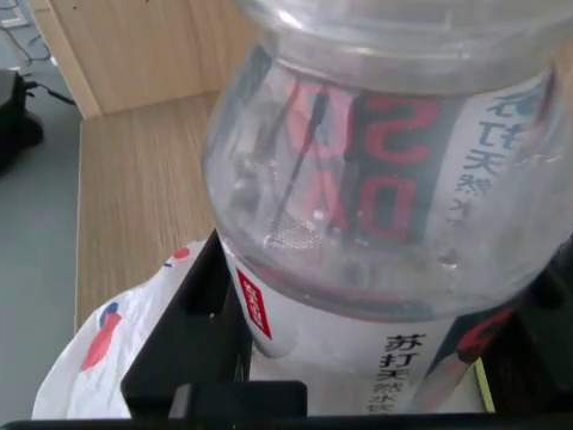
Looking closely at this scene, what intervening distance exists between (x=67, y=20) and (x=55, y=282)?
3.455ft

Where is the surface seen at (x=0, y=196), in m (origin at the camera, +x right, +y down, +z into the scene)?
(-1.044, -0.068, 1.519)

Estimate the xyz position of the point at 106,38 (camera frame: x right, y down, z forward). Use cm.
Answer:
(-18.4, -18.1, 41.7)

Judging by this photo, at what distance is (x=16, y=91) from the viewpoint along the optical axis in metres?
1.53

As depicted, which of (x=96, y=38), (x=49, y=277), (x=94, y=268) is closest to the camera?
(x=94, y=268)

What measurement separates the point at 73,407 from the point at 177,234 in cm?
18.8

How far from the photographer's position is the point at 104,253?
328mm

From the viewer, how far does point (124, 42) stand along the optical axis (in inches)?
16.69

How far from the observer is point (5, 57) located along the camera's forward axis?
201.7cm

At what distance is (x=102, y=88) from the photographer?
0.45 metres

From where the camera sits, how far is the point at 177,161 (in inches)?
15.99

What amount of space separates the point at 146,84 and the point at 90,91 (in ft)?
0.19

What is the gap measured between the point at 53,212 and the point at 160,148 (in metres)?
1.24

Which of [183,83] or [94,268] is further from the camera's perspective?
[183,83]

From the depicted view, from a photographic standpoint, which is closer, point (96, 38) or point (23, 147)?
point (96, 38)

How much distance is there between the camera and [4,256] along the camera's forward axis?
4.359 ft

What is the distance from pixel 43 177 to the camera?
62.20 inches

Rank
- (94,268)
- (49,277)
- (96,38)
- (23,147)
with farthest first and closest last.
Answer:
1. (23,147)
2. (49,277)
3. (96,38)
4. (94,268)

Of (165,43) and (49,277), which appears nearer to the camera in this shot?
(165,43)

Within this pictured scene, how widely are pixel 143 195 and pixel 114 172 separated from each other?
5.0 centimetres

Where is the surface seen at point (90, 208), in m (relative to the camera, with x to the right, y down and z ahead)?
(-0.175, -0.006, 0.365)

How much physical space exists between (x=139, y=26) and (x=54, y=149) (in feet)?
4.84

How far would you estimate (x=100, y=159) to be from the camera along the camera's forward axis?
0.41 m
